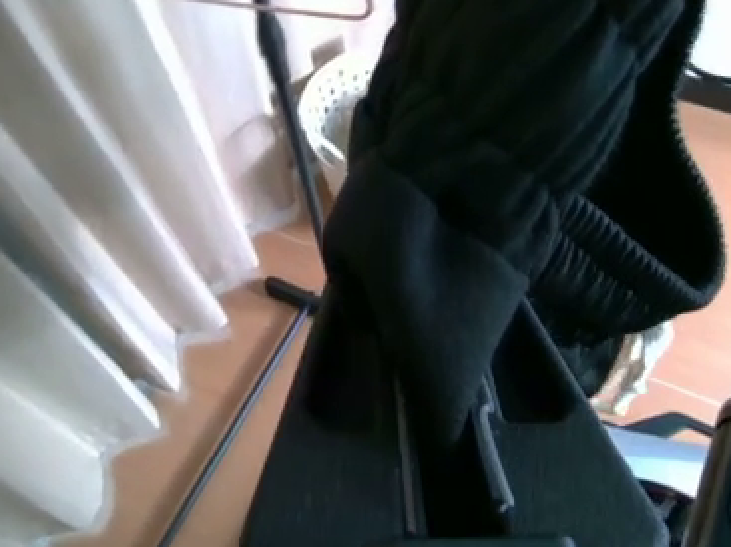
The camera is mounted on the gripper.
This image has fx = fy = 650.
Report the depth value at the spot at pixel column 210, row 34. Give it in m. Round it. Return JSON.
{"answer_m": 1.1}

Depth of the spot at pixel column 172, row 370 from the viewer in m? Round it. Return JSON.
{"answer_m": 1.4}

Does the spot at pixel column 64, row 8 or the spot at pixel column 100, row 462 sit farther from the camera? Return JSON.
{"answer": "spot at pixel column 100, row 462"}

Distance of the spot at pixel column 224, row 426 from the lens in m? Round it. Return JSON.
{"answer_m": 1.4}

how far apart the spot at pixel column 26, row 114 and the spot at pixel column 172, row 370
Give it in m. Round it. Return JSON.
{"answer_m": 0.7}

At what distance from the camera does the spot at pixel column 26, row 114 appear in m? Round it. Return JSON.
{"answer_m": 0.8}

